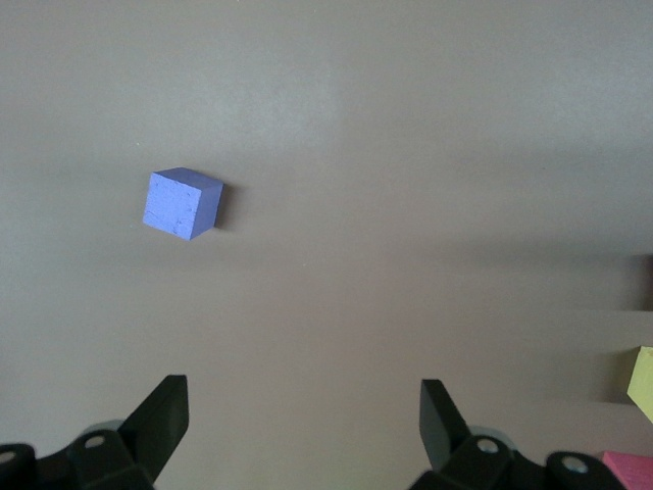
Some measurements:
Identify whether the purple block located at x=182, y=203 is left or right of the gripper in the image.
Left, that's it.
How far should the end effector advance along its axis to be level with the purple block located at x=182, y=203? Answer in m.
Looks like 0.273 meters.
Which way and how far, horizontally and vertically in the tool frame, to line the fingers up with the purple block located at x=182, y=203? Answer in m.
It's 0.151 meters to the left and 0.088 meters up in the gripper's frame.
